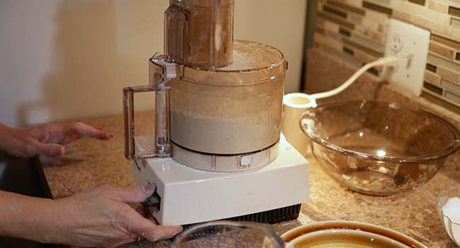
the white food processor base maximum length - 0.24 meters
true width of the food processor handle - 0.06 meters
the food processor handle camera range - 1.35 meters
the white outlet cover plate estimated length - 0.13 meters
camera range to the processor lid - 1.31 meters
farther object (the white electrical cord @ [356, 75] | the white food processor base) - The white electrical cord
